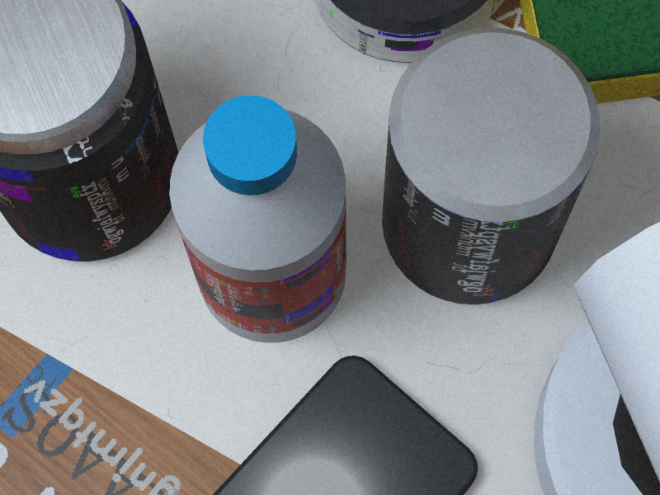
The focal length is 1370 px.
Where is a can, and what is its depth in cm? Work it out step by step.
Location: (484, 162)
Opposite edges: (388, 123), (573, 206)
Span in pixels = √((573 − 388)² + (206 − 123)²) = 203 px
Actual span ≈ 7.3 cm
Distance = focal length × actual span ÷ span in pixels = 1370 × 7.3 ÷ 203 = 49.3 cm
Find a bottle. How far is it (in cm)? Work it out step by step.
Location: (262, 219)
Opposite edges: (175, 219), (346, 219)
Span in pixels = 346 − 175 = 171 px
Actual span ≈ 6.1 cm
Distance = focal length × actual span ÷ span in pixels = 1370 × 6.1 ÷ 171 = 48.9 cm
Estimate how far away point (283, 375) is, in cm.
56.2
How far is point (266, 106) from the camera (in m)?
0.446
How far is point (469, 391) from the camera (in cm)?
55.9
